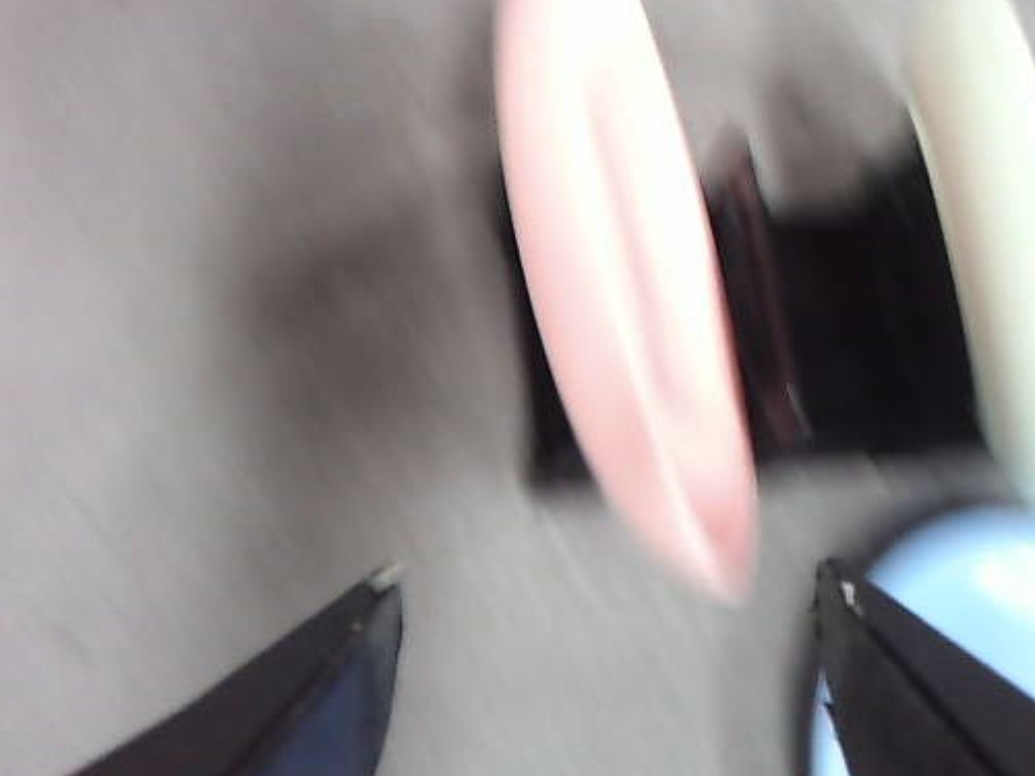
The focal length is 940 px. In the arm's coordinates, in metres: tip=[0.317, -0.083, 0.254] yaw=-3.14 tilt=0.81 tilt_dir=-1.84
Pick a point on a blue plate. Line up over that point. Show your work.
Blue plate: pixel (1031, 592)
Where the gripper would land: (437, 714)
Offset right in the picture: about 0.249 m
Offset up in the picture: about 0.052 m
Picture right, in the arm's axes = (cos(yaw), sin(yaw)) = (cos(-3.14), sin(-3.14)) = (-1.000, -0.002)
Picture up, in the arm's axes = (-sin(yaw), cos(yaw)) = (0.002, -1.000)
Move = offset right * picture right + offset up * picture up = 0.249 * (-1.000, -0.002) + 0.052 * (0.002, -1.000) = (-0.249, -0.052) m
Target = tip + move = (0.317, -0.083) + (-0.249, -0.052) = (0.068, -0.135) m
Distance to move = sqrt((-0.249)^2 + (-0.052)^2) = 0.254 m
Lined up already (within 0.02 m)? 0.254 >= 0.02, so no
